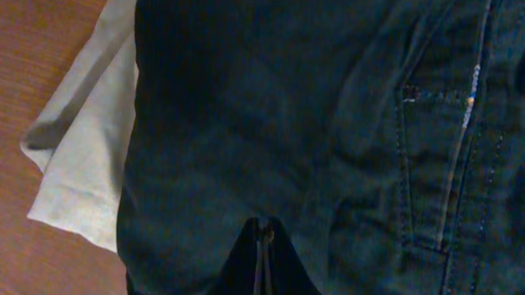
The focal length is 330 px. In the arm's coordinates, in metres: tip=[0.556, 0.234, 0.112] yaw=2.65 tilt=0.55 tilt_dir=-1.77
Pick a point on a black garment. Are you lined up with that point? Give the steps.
Black garment: pixel (363, 62)
Spot straight below the gripper: (294, 186)
Gap right in the picture ≈ 0.040 m
Gap up in the picture ≈ 0.074 m
Picture right, in the arm's axes = (cos(yaw), sin(yaw)) = (cos(2.65), sin(2.65)) = (-0.882, 0.472)
Picture up, in the arm's axes = (-sin(yaw), cos(yaw)) = (-0.472, -0.882)
Move = gap right × picture right + gap up × picture up = 0.040 × (-0.882, 0.472) + 0.074 × (-0.472, -0.882) = (-0.070, -0.046) m
Goal = tip + move = (0.556, 0.234) + (-0.070, -0.046) = (0.486, 0.188) m
Length of the move = √((-0.070)² + (-0.046)²) = 0.084 m
Lined up (within 0.02 m)? 0.084 ≥ 0.02, so no
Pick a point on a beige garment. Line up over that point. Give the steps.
Beige garment: pixel (77, 139)
Spot straight below the gripper: (294, 186)
Gap right in the picture ≈ -0.134 m
Gap up in the picture ≈ 0.026 m
Picture right, in the arm's axes = (cos(yaw), sin(yaw)) = (cos(2.65), sin(2.65)) = (-0.882, 0.472)
Picture up, in the arm's axes = (-sin(yaw), cos(yaw)) = (-0.472, -0.882)
Move = gap right × picture right + gap up × picture up = -0.134 × (-0.882, 0.472) + 0.026 × (-0.472, -0.882) = (0.106, -0.086) m
Goal = tip + move = (0.556, 0.234) + (0.106, -0.086) = (0.662, 0.148) m
Length of the move = √(0.106² + (-0.086)²) = 0.136 m
Lined up already (within 0.02 m)? 0.136 ≥ 0.02, so no
